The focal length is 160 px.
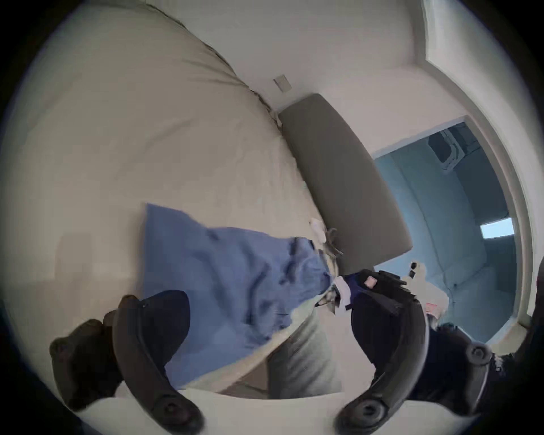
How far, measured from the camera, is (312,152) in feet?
3.624

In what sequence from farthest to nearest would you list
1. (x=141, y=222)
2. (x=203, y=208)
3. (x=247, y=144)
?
1. (x=247, y=144)
2. (x=203, y=208)
3. (x=141, y=222)

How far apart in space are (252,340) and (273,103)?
5.392 ft

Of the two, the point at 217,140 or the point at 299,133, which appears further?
the point at 299,133

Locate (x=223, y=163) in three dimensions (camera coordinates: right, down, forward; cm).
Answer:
(-10.0, -11.2, 30.9)

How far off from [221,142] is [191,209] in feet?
0.690

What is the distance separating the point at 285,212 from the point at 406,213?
514.7 centimetres

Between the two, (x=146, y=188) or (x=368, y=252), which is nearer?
(x=146, y=188)

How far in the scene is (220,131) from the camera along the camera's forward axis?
13.80 inches

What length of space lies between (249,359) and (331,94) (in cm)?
188.6

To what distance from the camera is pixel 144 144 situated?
155 millimetres

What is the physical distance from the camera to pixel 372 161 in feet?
2.911

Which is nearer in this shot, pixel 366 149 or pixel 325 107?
pixel 366 149

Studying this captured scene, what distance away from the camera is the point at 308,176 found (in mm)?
1091

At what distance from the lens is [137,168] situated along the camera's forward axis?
14.1cm

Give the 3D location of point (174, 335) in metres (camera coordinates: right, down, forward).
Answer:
(-0.047, 0.056, 0.054)

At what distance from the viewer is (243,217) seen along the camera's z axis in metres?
0.299

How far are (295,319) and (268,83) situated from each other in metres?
1.548

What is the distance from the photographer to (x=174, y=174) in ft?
0.630

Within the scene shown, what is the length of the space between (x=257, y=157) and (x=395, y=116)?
4.100 ft

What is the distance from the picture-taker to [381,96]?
0.932 m

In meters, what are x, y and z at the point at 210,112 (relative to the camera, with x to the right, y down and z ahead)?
(-0.160, -0.275, 0.338)

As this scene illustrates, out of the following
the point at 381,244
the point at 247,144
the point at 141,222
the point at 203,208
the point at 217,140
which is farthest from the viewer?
the point at 381,244
